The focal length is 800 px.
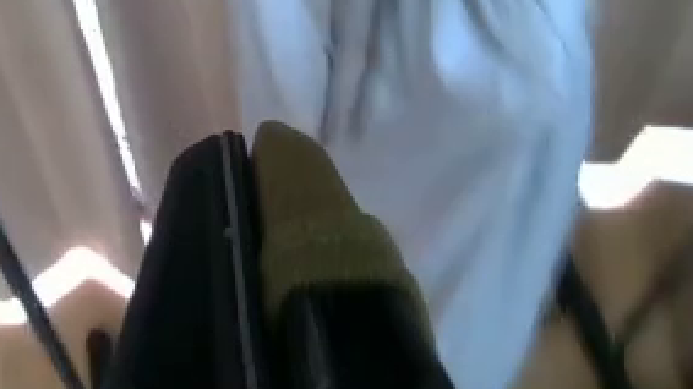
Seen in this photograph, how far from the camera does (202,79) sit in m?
1.012

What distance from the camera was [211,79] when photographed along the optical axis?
1.012 meters

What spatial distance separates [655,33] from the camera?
3.595 ft

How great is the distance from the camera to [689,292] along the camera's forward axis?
133.4cm
